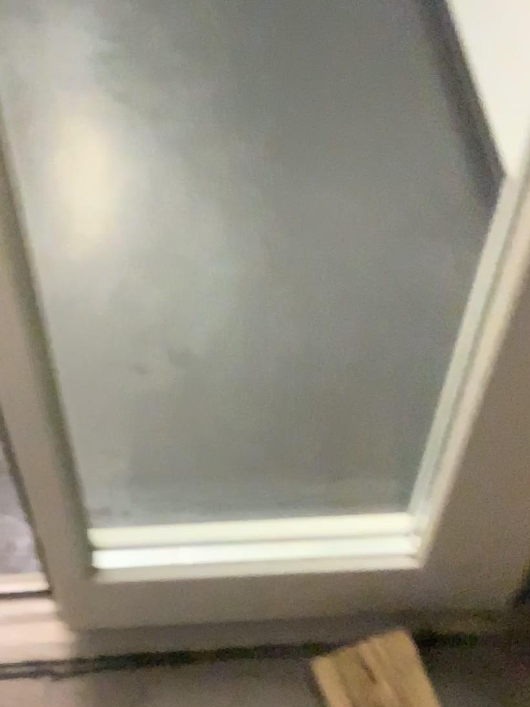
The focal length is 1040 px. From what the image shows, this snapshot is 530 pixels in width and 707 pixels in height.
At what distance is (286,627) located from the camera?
1.21 metres

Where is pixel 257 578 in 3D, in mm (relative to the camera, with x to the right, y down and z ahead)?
(-8, 247, 1133)

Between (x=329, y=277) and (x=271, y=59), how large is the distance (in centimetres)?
55

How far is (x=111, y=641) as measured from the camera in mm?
1212

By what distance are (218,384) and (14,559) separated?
14.6 inches

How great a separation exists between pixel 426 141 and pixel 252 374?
59 centimetres

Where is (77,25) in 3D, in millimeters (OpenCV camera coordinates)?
(-349, -610, 1950)

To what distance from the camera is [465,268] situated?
1.63 metres

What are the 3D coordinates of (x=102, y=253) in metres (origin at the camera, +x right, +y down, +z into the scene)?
(-0.26, -0.16, 1.65)

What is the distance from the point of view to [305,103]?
1.87 metres

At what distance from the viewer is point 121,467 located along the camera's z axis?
1377mm

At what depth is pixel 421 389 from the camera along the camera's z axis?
145 centimetres

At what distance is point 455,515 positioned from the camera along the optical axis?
1.11 meters

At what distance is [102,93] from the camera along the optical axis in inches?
73.7

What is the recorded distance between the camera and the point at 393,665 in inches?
45.3
